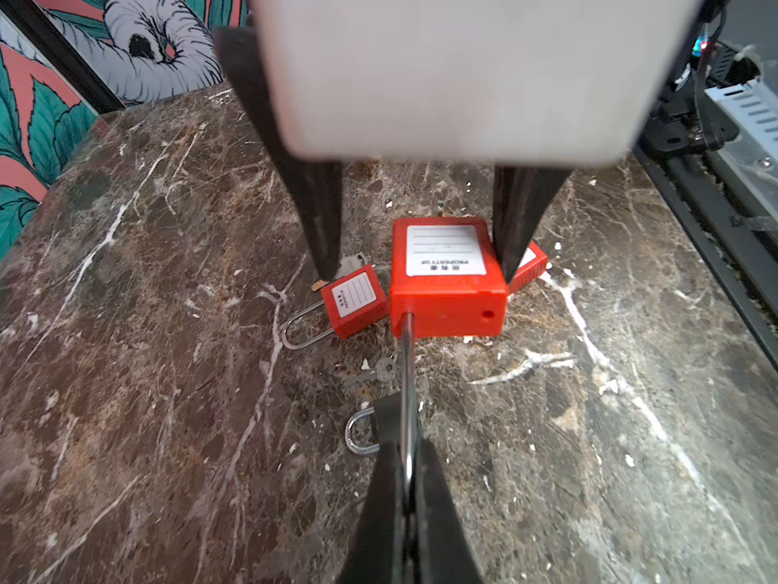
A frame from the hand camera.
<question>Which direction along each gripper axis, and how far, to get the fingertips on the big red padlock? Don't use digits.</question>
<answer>right by fifteen millimetres, up by twenty-five millimetres and forward by forty millimetres</answer>
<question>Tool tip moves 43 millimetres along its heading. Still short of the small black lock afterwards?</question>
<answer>yes</answer>
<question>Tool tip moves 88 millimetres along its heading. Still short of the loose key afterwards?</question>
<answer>yes</answer>
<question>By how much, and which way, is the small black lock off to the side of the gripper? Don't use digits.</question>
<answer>left by seventeen millimetres</answer>
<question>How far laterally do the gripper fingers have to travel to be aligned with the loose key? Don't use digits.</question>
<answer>left by twenty-two millimetres</answer>
